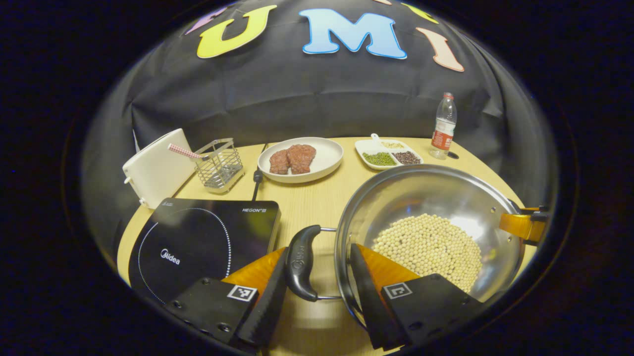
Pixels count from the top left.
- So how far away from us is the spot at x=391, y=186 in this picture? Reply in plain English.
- In this image, the depth of the spot at x=391, y=186 is roughly 19.5 cm.
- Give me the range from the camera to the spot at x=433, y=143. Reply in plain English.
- Looking through the camera, the spot at x=433, y=143 is about 37.2 cm away.
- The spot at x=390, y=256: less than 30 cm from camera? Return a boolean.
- True
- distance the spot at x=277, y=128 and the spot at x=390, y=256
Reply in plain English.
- Straight-line distance, the spot at x=277, y=128 to the spot at x=390, y=256: 54.5 cm.
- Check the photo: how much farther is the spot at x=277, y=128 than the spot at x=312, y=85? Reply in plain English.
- The depth gap between the spot at x=312, y=85 and the farther spot at x=277, y=128 is 9.5 cm.
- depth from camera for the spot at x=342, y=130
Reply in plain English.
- The camera's distance to the spot at x=342, y=130 comes out to 53.9 cm.
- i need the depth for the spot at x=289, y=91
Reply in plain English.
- The depth at the spot at x=289, y=91 is 44.9 cm.
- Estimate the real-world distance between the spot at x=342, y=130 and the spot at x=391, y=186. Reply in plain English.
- The distance from the spot at x=342, y=130 to the spot at x=391, y=186 is 40.5 cm.
